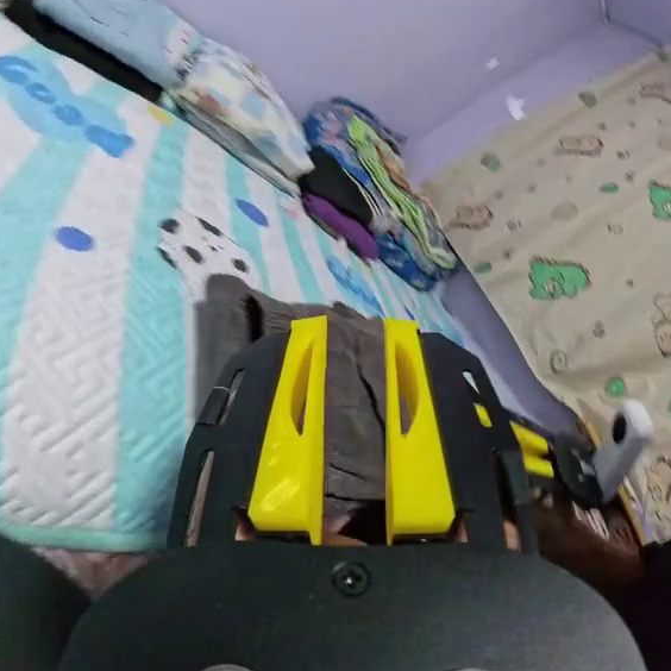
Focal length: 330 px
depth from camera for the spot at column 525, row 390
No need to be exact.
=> 154 centimetres.
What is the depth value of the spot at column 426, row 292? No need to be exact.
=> 190 centimetres.
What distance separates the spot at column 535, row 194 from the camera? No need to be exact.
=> 158 centimetres.
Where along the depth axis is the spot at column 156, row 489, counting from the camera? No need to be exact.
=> 25 centimetres.
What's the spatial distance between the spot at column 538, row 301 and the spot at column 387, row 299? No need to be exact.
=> 84 centimetres.
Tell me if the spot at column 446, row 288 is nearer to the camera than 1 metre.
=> Nope.
